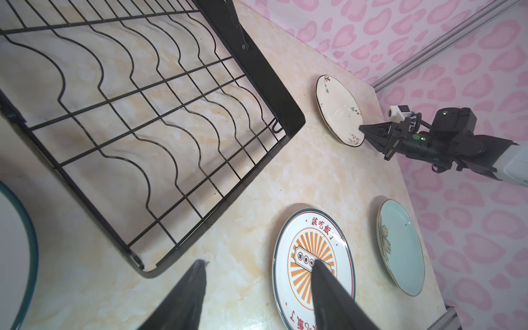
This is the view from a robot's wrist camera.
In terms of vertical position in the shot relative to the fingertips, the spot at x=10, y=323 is further down.
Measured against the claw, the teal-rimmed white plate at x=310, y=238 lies right.
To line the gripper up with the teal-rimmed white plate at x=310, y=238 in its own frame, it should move 4 inches to the right and 6 inches down.
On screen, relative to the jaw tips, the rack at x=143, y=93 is higher.
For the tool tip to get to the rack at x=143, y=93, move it 5 inches to the left, 2 inches up and 7 inches forward.
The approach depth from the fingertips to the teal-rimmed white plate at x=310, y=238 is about 7 inches.
